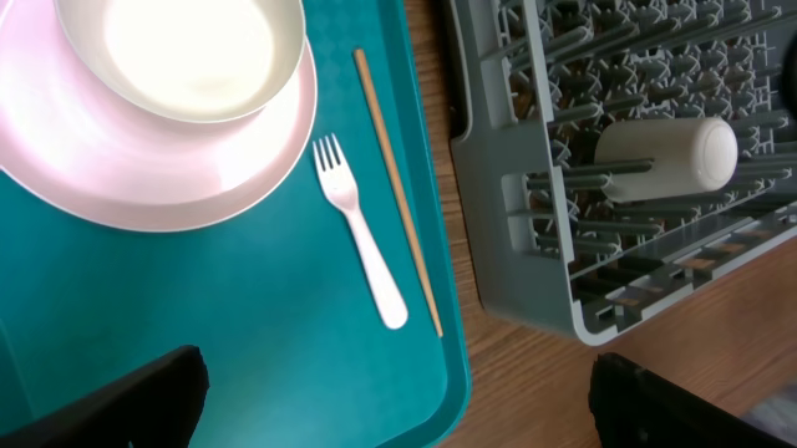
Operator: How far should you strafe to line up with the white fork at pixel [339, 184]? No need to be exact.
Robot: 4 cm to the left.
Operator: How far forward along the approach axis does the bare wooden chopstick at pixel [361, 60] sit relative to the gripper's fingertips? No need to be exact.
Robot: 25 cm.
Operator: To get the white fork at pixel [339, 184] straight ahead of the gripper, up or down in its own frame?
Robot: Down.
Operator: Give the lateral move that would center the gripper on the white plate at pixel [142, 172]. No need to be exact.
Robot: 16 cm to the left.
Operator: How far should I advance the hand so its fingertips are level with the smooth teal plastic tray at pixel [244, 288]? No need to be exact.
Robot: 16 cm.
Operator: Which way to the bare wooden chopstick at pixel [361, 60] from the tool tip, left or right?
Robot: Left.
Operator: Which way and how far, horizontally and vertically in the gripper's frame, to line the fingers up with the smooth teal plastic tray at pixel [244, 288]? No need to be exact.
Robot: 11 cm to the left, then 9 cm down.
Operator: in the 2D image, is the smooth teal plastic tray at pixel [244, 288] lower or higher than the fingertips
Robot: Higher.
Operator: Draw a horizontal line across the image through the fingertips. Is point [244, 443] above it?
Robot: No.
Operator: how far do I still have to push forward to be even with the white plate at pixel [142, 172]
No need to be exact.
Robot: 17 cm.
